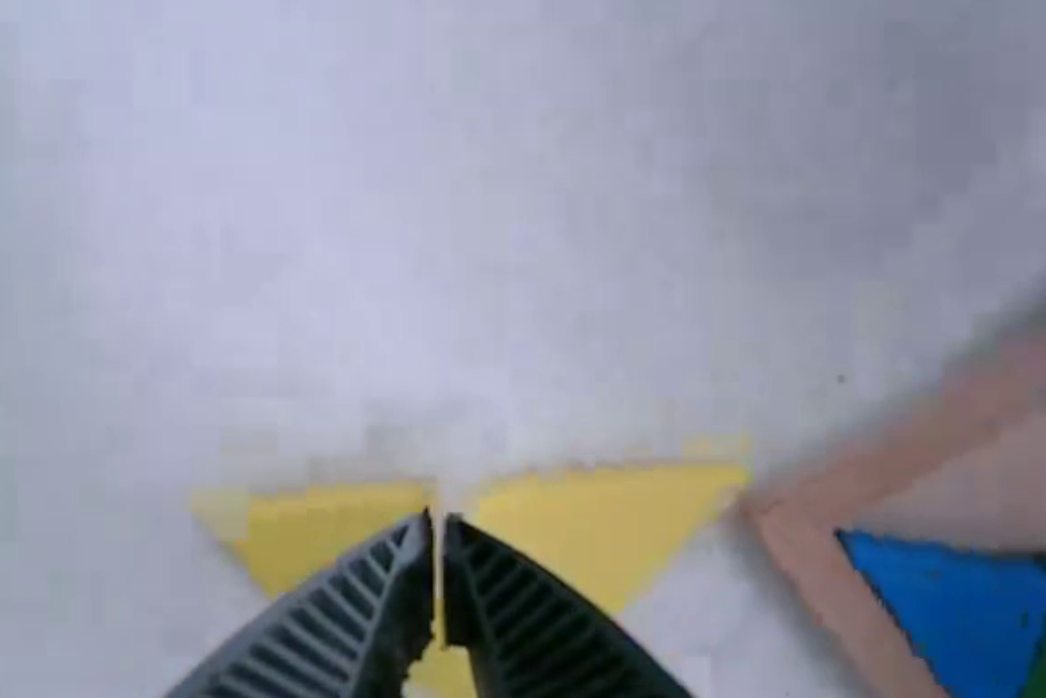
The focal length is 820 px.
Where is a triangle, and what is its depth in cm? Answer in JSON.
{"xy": [971, 612], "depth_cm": 13.2}
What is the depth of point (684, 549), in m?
0.146
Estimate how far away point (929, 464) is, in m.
0.132
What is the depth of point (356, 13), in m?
0.122
